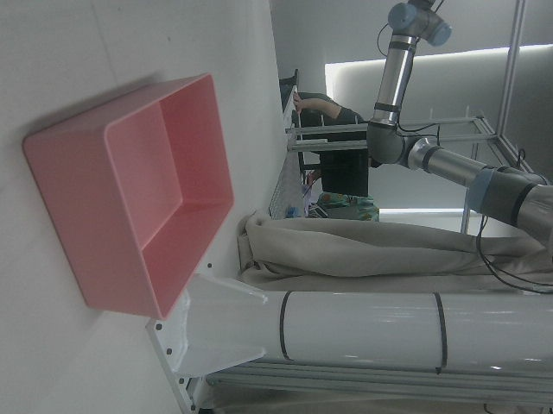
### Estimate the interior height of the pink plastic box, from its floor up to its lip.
9.8cm

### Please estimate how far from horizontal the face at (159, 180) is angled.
1°

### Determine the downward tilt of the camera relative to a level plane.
12°

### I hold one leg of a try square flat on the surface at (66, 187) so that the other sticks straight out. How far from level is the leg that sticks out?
4°

